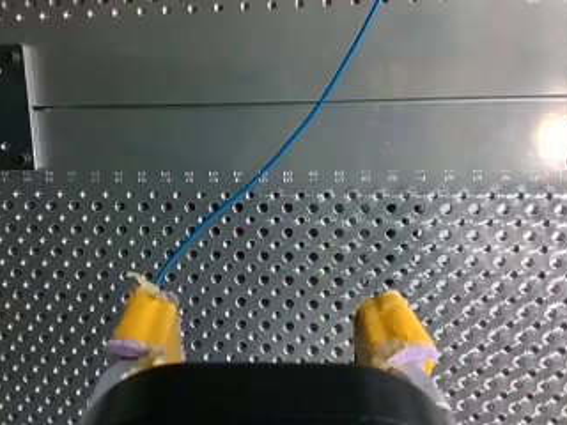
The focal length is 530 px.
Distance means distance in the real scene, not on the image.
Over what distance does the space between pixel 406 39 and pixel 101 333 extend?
0.344 m

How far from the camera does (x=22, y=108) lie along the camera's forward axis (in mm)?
426

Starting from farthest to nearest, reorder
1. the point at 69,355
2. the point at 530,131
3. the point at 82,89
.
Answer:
the point at 69,355 → the point at 82,89 → the point at 530,131

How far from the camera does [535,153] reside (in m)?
0.394

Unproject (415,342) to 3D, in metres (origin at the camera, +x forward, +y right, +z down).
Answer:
(0.110, 0.027, 0.027)

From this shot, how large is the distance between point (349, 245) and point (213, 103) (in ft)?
0.505

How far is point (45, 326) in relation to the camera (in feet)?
1.522

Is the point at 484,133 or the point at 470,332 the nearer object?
the point at 484,133

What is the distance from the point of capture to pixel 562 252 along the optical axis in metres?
0.404

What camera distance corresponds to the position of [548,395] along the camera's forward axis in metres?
0.425

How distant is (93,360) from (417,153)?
326 millimetres

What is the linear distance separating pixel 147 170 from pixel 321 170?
140mm

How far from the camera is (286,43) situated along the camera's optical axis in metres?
0.399

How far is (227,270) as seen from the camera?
0.438m

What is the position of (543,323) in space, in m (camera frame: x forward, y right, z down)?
(0.415, 0.198, 0.085)

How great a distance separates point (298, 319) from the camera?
0.438m

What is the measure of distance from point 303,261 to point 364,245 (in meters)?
0.049

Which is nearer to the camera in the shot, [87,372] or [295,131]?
[295,131]

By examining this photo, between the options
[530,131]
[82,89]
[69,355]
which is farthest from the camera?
[69,355]

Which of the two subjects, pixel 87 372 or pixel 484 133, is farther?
pixel 87 372

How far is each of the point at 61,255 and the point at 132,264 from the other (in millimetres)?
63

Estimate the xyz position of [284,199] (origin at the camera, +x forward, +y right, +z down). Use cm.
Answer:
(42.0, 0.1, -1.0)

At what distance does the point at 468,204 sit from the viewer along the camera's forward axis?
40.6 cm
